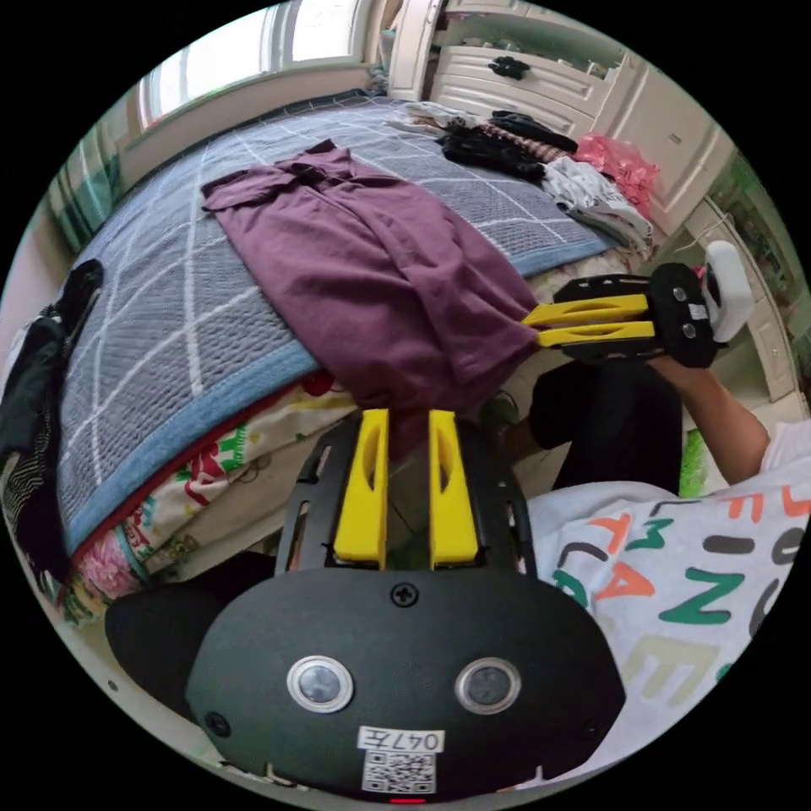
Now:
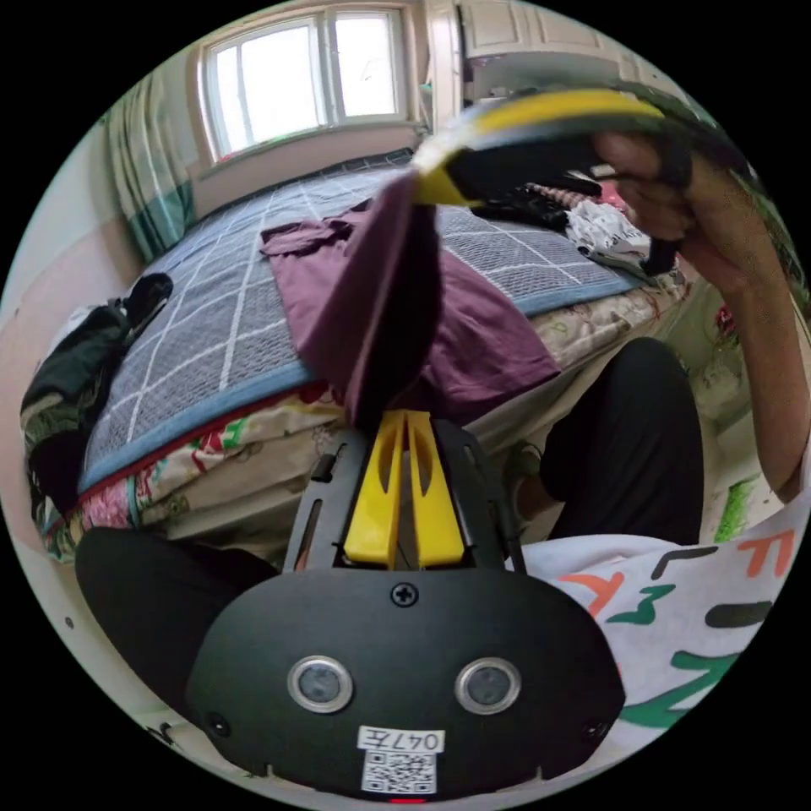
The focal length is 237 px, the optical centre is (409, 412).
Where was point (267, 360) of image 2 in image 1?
[247, 345]
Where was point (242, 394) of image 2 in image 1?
[228, 398]
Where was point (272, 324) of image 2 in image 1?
[239, 296]
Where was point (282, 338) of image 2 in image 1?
[259, 313]
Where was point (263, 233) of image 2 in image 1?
[203, 188]
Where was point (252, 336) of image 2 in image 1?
[216, 315]
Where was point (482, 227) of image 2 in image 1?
[459, 173]
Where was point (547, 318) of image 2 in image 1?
[543, 280]
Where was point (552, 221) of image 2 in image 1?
[528, 172]
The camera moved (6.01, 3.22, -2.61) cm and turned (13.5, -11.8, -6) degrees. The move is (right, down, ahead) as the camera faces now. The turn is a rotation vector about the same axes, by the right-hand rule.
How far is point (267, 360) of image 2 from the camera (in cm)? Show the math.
Match in image 1: (247, 345)
Lens distortion: too large to triangulate
Depth by eye: about 22.6 cm
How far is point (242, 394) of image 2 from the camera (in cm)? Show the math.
Match in image 1: (228, 398)
Lens distortion: too large to triangulate
Depth by eye: about 19.7 cm
